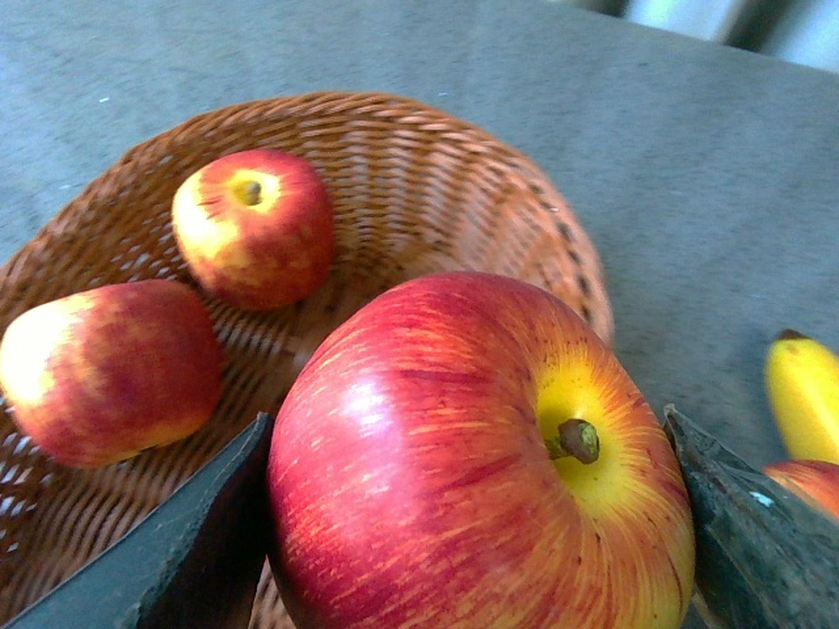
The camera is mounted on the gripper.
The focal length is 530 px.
> If the stem-up apple at 252,227 were nudged toward the picture's centre line, which way would it travel, left or right?
A: right
B: left
A
> Which side of the held apple at 446,447 needs a block so the side-lying apple at 106,371 can't slide sideways into it, right or left, from the camera's view?
A: right
B: left
B
> If this photo were printed on thin paper and held up to a light, would the held apple at 446,447 look to the right or left of the side-lying apple at 106,371 when seen from the back?
A: right
B: left
B
> In a re-render with exponential distance fog, which would show weaker contrast, the stem-up apple at 252,227 or the held apple at 446,447?
A: the stem-up apple
B: the held apple
A
> Pulled directly away from the camera, would the side-lying apple at 106,371 lead the way ahead of the held apple at 446,447?
A: no
B: yes
B
